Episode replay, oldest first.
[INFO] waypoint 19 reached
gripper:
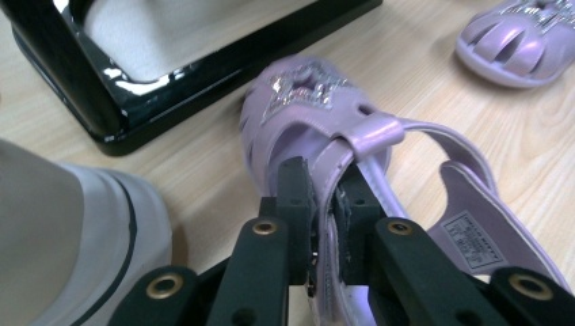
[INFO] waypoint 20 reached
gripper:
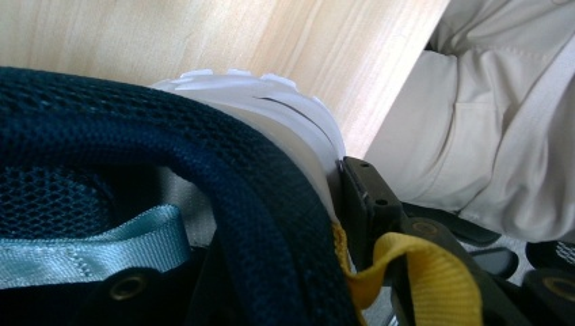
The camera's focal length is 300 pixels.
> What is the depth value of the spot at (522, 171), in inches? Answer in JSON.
{"value_in": 13}
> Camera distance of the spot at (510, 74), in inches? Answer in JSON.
{"value_in": 12}
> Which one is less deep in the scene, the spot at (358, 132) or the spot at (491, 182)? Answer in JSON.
{"value": "spot at (358, 132)"}
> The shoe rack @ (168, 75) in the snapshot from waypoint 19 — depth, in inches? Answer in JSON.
{"value_in": 7}
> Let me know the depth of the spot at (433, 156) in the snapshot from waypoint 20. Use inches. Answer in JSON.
{"value_in": 12}
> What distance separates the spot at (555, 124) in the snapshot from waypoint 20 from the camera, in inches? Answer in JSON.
{"value_in": 12}
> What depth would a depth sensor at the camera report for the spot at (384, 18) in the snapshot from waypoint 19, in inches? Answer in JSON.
{"value_in": 10}
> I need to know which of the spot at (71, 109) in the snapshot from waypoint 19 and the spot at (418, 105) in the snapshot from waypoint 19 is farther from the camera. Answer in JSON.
{"value": "spot at (418, 105) in the snapshot from waypoint 19"}
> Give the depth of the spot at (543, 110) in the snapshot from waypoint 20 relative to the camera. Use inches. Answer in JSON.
{"value_in": 12}
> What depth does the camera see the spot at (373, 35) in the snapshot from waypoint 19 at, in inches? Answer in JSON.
{"value_in": 9}
